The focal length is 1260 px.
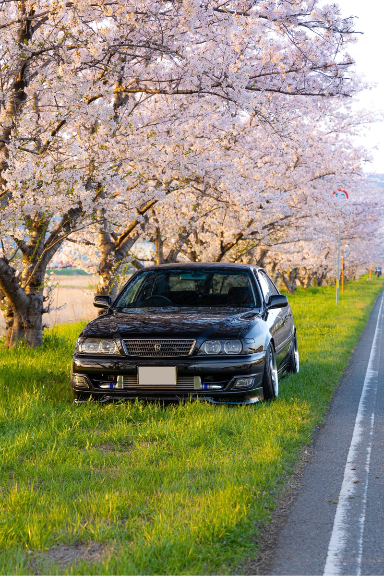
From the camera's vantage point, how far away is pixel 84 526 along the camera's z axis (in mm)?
7184

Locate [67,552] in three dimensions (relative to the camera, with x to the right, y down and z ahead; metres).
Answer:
(-0.65, 1.39, 6.65)

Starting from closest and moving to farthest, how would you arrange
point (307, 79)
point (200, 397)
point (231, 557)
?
1. point (231, 557)
2. point (200, 397)
3. point (307, 79)

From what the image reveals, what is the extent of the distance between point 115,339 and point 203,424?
1.87 m

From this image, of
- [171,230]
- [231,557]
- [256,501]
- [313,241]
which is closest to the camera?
[231,557]

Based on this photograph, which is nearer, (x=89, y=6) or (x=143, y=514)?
(x=143, y=514)

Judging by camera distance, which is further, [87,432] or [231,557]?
[87,432]

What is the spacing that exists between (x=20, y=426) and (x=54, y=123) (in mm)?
7934

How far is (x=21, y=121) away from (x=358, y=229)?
2294 inches

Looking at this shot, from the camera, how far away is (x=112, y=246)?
29.3 metres

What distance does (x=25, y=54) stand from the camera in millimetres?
15680

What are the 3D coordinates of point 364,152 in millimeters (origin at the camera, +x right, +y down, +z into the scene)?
(6441, -5058, 47344)

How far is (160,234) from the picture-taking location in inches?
1416

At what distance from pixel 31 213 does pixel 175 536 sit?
40.0ft

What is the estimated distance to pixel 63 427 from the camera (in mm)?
11531

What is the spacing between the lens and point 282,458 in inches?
388

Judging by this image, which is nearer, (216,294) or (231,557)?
(231,557)

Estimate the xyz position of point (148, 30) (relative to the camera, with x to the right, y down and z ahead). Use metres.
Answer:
(-0.56, -3.31, 16.22)

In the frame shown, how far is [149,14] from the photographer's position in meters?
15.2

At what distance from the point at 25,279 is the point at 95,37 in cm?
594

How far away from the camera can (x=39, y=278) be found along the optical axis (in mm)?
21078

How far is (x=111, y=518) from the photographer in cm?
750

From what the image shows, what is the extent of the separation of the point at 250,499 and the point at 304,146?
13.9 meters
